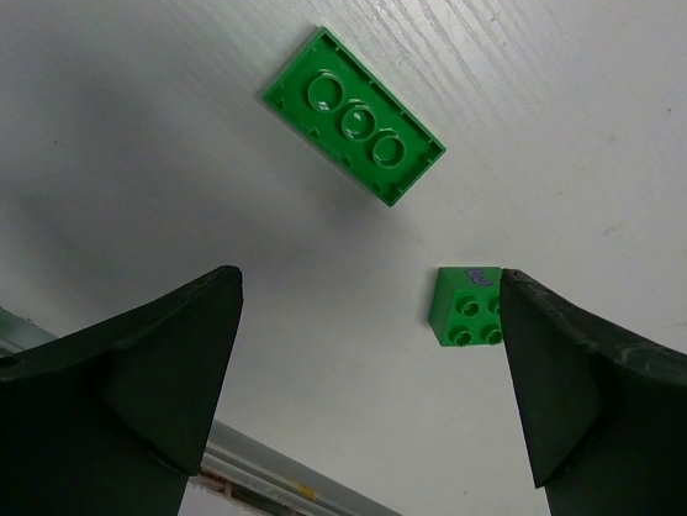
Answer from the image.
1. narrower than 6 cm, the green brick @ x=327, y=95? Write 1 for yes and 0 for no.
1
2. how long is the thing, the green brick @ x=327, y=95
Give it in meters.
0.064 m
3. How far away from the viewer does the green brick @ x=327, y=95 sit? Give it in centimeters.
17.1 cm
